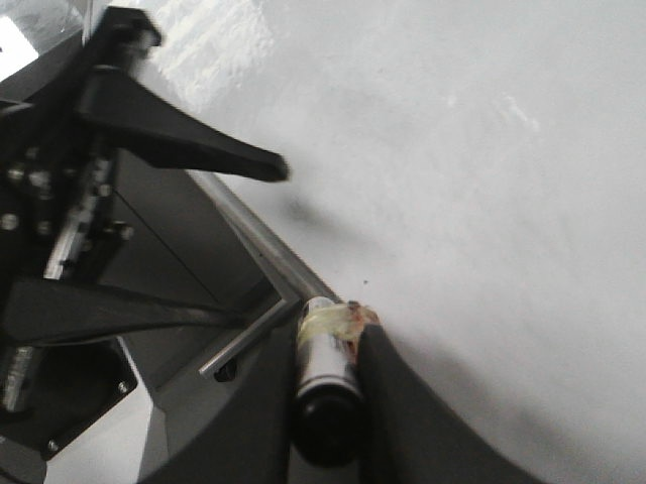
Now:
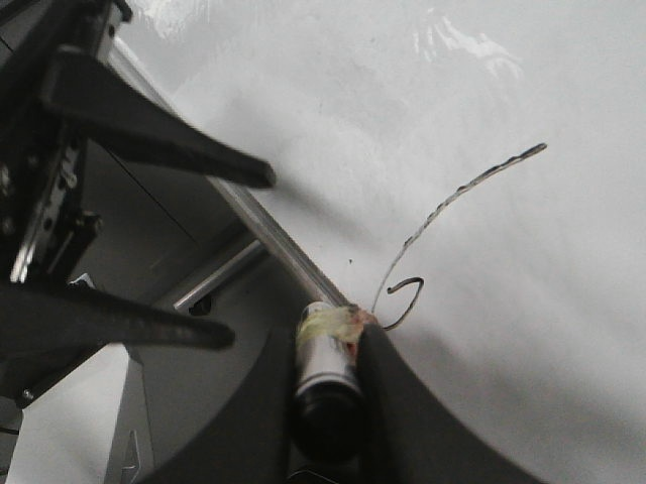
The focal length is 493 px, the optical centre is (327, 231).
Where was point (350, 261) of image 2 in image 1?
[365, 282]
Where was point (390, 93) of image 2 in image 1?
[398, 116]
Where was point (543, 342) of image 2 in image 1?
[558, 341]
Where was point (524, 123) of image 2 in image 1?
[523, 127]
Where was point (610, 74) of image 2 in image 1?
[598, 71]
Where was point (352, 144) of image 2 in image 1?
[364, 168]
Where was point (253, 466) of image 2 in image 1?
on the gripper
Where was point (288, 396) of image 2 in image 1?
on the gripper
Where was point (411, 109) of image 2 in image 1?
[418, 128]
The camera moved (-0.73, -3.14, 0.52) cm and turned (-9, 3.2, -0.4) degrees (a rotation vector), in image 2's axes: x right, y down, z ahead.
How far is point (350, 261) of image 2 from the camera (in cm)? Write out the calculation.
Match in image 1: (365, 282)
Lens distortion: small
Without the rotation = (365, 282) rotated by (9, -3.2, 0.4) degrees = (337, 204)
Shift in y = 204 - 261 = -57 px
Pixels from centre = 204 - 231 = -27 px
Depth = (focal length · move down - pixels from centre · move ahead) / shift = (493 · (-3.14) - (-27) · 0.52) / (-57) = (-1548.02 - (-14.04)) / (-57) = -1533.98 / (-57) = 26.9 cm
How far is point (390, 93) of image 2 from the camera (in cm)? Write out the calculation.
Match in image 1: (398, 116)
Lens distortion: small
Without the rotation = (398, 116) rotated by (9, -3.2, 0.4) degrees = (374, 32)
Shift in y = 32 - 93 = -61 px
Pixels from centre = 32 - 231 = -199 px
Depth = (focal length · move down - pixels from centre · move ahead) / shift = (493 · (-3.14) - (-199) · 0.52) / (-61) = (-1548.02 - (-103.48)) / (-61) = -1444.54 / (-61) = 23.7 cm
